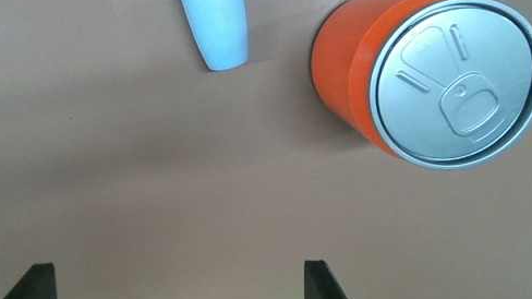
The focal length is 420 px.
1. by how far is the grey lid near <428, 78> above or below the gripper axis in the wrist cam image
On the wrist cam picture, the grey lid near <428, 78> is away from where the fingers aim, vertically, by 6.6 centimetres up.
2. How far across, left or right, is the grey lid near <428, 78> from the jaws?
The side offset from the fingertips to the grey lid near <428, 78> works out to 21.9 centimetres to the right.
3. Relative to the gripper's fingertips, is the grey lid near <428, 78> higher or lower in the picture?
In the picture, the grey lid near <428, 78> appears higher than the gripper's fingertips.
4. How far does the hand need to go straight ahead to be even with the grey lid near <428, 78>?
In the gripper's forward direction, the gap from the tips to the grey lid near <428, 78> measures 23.6 centimetres.
